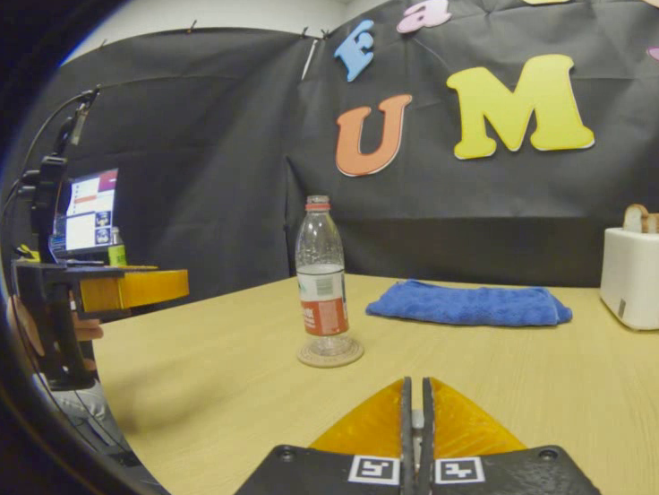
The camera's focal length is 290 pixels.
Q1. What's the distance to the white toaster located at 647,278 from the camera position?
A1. 19.2 centimeters.

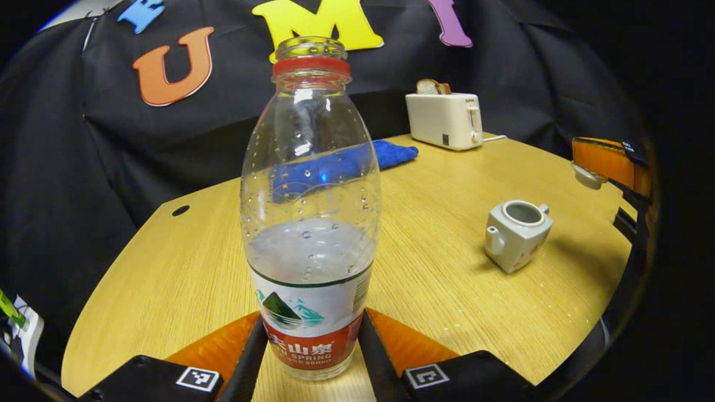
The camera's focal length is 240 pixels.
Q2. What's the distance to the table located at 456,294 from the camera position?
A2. 19.3 centimeters.

